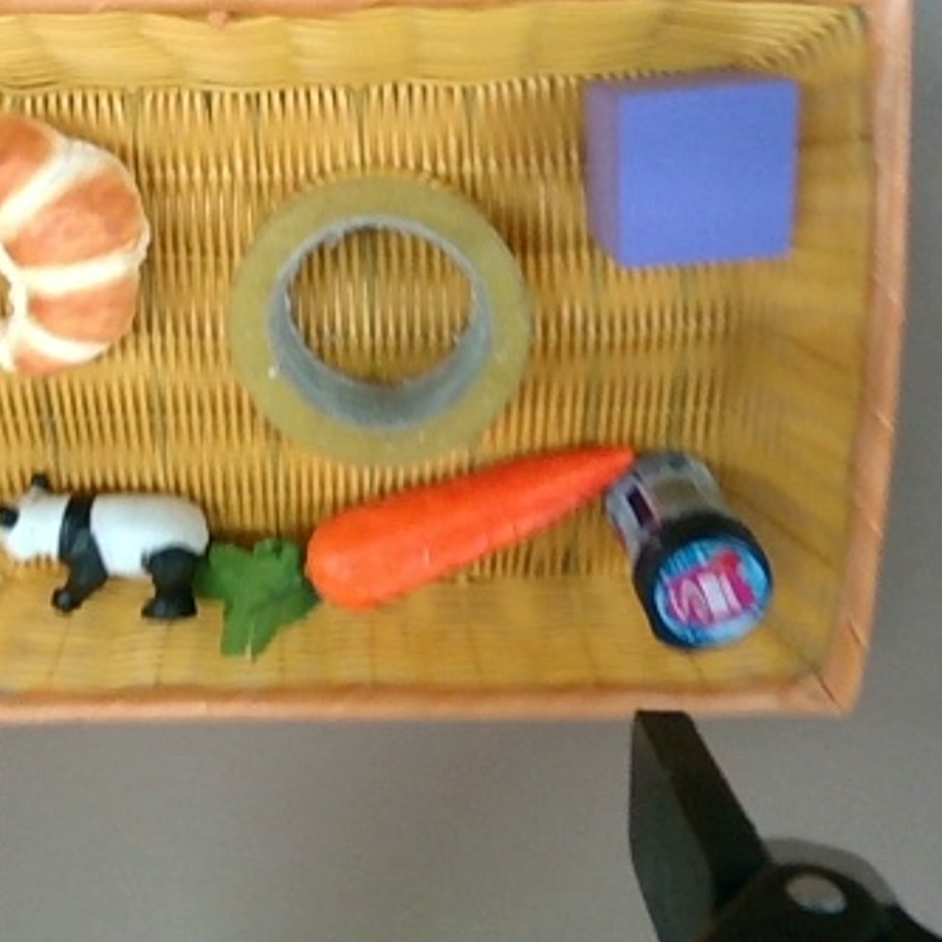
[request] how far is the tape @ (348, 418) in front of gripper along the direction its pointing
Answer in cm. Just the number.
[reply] 25.9
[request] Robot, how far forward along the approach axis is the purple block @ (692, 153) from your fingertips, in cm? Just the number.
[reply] 22.1
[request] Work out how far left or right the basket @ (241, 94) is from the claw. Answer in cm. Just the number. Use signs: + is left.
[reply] +4.4
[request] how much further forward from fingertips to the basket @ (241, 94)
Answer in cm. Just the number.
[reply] 27.9
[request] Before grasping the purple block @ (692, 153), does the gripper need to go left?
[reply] Nope
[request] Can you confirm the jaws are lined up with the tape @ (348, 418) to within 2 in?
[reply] Yep
